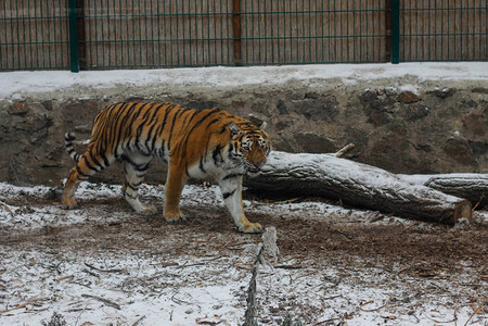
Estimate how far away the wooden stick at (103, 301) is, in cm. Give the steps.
Edge pixels: (81, 294), (121, 308)
Physical size ≈ 24.8 cm
Size in pixels = sqrt((121 - 81)^2 + (308 - 294)^2) = 42 px
Focal length ≈ 1200 px
Depth = focal length * physical size / size in pixels = 1200 * 24.8 / 42 = 708.6 cm
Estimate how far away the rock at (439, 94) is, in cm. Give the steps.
Edge pixels: (426, 93), (455, 89)
Physical size ≈ 33.8 cm
Size in pixels = sqrt((455 - 426)^2 + (93 - 89)^2) = 29 px
Depth = focal length * physical size / size in pixels = 1200 * 33.8 / 29 = 1398.6 cm
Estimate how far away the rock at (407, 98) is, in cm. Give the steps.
Edge pixels: (397, 96), (419, 99)
Physical size ≈ 26.1 cm
Size in pixels = sqrt((419 - 397)^2 + (99 - 96)^2) = 22 px
Depth = focal length * physical size / size in pixels = 1200 * 26.1 / 22 = 1423.6 cm
